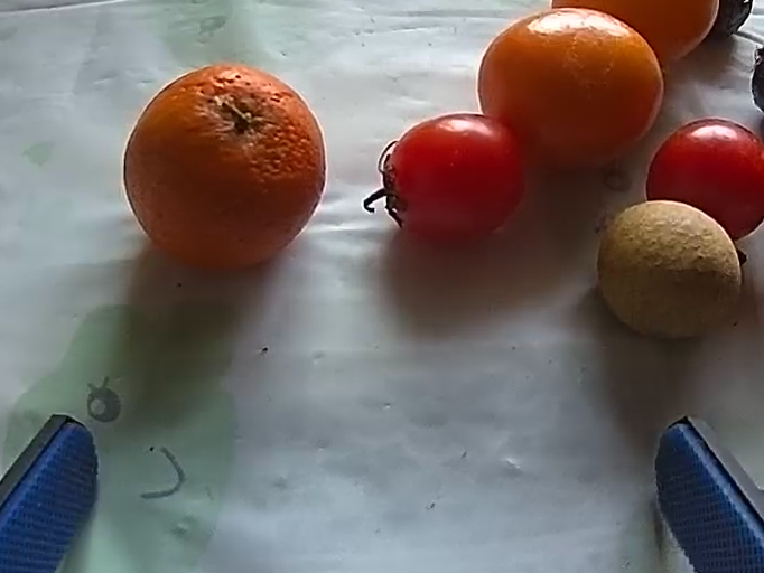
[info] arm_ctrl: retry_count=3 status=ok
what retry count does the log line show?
the log line shows a retry count of 3.
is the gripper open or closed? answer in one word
open
I'd like to know the width of the lone orange at x=225, y=166. Give it in centimetres.
3.7
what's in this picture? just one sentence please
several round fruits in orange, red and tan sit on a pale plastic-looking sheet, with two blue gripper fingers at the bottom corners.
